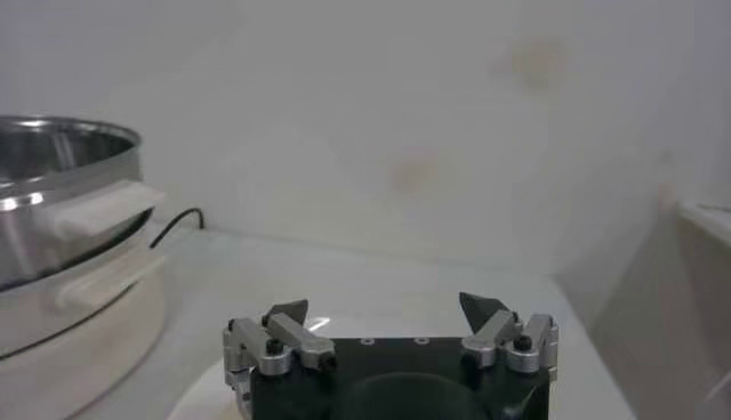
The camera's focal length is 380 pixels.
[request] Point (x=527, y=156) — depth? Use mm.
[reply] In this image, the depth of point (x=527, y=156) is roughly 549mm.
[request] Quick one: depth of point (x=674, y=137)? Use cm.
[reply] From the viewpoint of this photo, point (x=674, y=137) is 51.7cm away.
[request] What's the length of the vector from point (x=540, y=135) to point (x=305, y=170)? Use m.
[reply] The 3D distance between point (x=540, y=135) and point (x=305, y=170) comes to 0.353m.
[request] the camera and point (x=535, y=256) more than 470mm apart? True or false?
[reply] true
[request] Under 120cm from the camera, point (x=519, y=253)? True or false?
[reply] true
